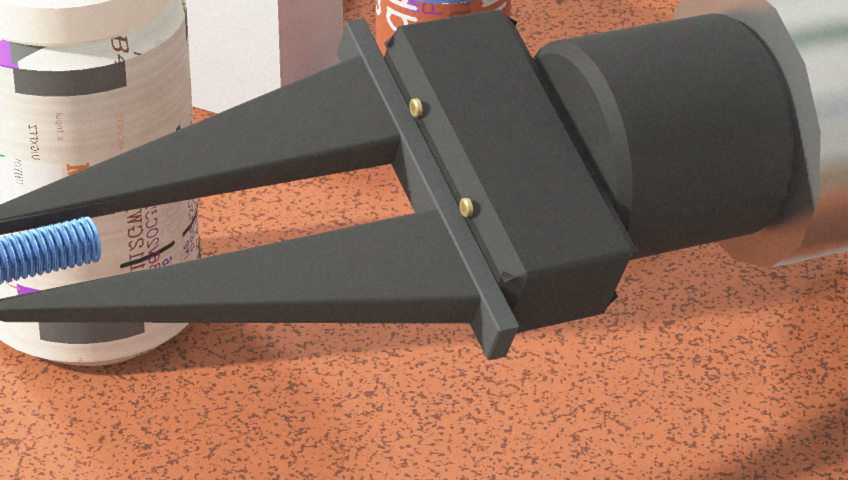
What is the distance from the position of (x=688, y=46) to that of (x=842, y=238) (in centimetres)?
7.0

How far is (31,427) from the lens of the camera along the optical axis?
743mm

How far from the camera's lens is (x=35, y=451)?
2.406 ft

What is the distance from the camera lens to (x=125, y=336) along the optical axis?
757mm

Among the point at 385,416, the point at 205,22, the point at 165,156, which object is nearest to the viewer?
the point at 165,156

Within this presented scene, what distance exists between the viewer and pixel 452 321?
2.141 feet

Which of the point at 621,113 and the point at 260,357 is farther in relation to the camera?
the point at 260,357

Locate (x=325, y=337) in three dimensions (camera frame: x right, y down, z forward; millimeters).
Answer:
(-30, 30, 780)

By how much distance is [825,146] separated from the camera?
677mm

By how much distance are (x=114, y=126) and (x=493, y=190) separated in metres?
0.121

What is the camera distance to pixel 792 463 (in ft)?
2.393

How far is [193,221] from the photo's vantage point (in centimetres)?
76.4

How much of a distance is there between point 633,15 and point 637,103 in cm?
28.6

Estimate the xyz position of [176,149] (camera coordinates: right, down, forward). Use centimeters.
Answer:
(-6.3, -2.3, 65.6)

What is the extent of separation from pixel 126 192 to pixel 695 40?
6.23 inches

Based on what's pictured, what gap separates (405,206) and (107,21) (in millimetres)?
167

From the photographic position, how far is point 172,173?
0.651 metres

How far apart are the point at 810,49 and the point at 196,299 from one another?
17.8 cm

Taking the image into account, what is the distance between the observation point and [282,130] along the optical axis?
66.7 cm

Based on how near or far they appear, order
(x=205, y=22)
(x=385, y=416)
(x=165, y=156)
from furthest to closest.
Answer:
1. (x=205, y=22)
2. (x=385, y=416)
3. (x=165, y=156)

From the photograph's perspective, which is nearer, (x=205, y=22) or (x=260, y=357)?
(x=260, y=357)

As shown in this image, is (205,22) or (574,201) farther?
(205,22)

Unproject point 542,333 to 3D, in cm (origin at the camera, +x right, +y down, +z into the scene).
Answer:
(3.6, 2.8, 78.1)
